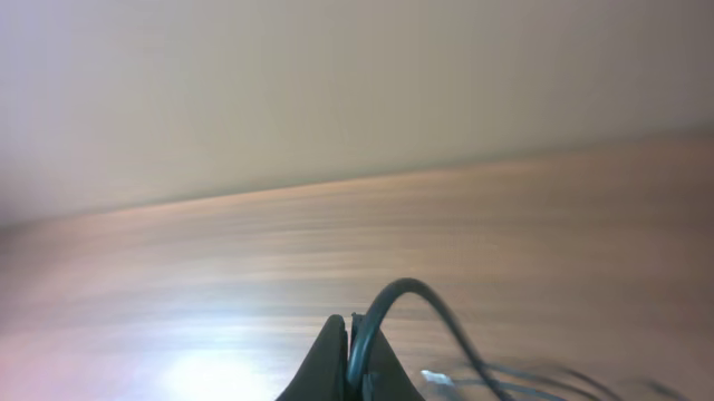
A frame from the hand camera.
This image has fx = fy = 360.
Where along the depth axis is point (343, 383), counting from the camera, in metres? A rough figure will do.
The camera is 0.07 metres from point (343, 383).

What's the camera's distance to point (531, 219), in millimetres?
Roughly 436 millimetres.

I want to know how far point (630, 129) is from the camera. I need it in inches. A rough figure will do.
It's about 18 inches away.

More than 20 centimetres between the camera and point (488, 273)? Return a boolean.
true

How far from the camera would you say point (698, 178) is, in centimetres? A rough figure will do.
Point (698, 178) sits about 40 centimetres away.

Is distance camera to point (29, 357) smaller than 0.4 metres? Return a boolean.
false

